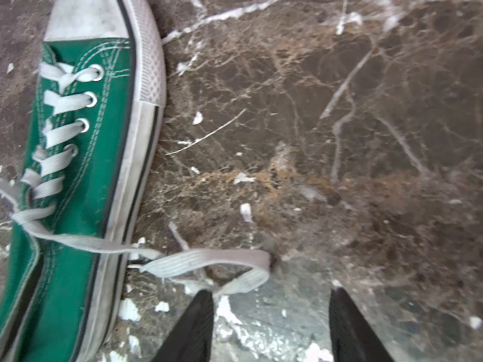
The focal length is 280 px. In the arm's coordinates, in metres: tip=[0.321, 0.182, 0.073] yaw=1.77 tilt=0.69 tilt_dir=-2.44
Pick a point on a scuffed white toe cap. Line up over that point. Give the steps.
Scuffed white toe cap: at (86, 15)
Where the gripper would land: (310, 259)
Error right in the image ≈ -0.132 m
Error up in the image ≈ 0.141 m
Image right, in the arm's axes = (cos(yaw), sin(yaw)) = (cos(1.77), sin(1.77)) = (-0.198, 0.980)
Image up, in the arm's axes = (-sin(yaw), cos(yaw)) = (-0.980, -0.198)
Move = error right × image right + error up × image up = -0.132 × (-0.198, 0.980) + 0.141 × (-0.980, -0.198) = (-0.112, -0.157) m
Goal = tip + move = (0.321, 0.182) + (-0.112, -0.157) = (0.209, 0.025) m
Distance to move = √((-0.112)² + (-0.157)²) = 0.193 m
Already lined up (within 0.02 m)? 0.193 ≥ 0.02, so no
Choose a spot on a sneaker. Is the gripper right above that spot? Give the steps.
Sneaker: at (97, 108)
Where the gripper would land: (310, 259)
Error right in the image ≈ -0.132 m
Error up in the image ≈ 0.086 m
Image right, in the arm's axes = (cos(yaw), sin(yaw)) = (cos(1.77), sin(1.77)) = (-0.198, 0.980)
Image up, in the arm's axes = (-sin(yaw), cos(yaw)) = (-0.980, -0.198)
Move = error right × image right + error up × image up = -0.132 × (-0.198, 0.980) + 0.086 × (-0.980, -0.198) = (-0.058, -0.146) m
Goal = tip + move = (0.321, 0.182) + (-0.058, -0.146) = (0.263, 0.036) m
Distance to move = √((-0.058)² + (-0.146)²) = 0.157 m
Lined up (within 0.02 m)? 0.157 ≥ 0.02, so no
